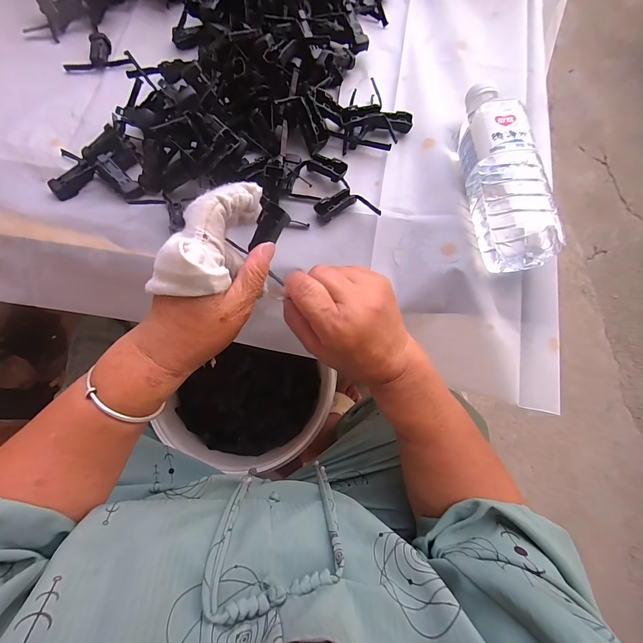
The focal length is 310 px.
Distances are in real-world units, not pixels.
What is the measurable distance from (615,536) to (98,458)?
1.087m

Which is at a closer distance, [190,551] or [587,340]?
[190,551]

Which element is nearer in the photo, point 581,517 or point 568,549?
point 568,549

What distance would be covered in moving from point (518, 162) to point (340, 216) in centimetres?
17.4

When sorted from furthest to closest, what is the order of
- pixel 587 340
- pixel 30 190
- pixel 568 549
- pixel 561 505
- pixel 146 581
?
pixel 587 340 > pixel 561 505 > pixel 30 190 > pixel 568 549 > pixel 146 581

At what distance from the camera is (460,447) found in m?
0.269

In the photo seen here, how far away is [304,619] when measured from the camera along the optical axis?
6.05 inches

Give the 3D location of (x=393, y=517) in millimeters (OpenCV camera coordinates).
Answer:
(79, 212, 340)

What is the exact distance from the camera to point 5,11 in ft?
1.307

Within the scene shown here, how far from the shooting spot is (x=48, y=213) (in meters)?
0.326

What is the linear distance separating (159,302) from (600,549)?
3.556 feet

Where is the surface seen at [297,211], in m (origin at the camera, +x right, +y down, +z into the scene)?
(-0.027, -0.121, 0.341)

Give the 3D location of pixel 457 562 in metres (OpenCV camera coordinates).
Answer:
(0.094, 0.166, 0.216)

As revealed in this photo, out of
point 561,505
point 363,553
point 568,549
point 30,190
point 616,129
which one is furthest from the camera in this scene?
point 616,129

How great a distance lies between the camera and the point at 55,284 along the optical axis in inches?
13.50

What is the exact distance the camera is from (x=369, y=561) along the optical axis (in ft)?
0.695

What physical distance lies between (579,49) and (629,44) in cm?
18.7

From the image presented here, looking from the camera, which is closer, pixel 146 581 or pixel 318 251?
pixel 146 581

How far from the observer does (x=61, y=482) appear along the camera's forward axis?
213 millimetres

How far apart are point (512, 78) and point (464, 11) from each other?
0.131 m

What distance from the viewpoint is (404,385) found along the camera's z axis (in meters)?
0.255

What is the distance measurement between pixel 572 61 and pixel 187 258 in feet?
5.439

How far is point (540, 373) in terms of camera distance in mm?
301
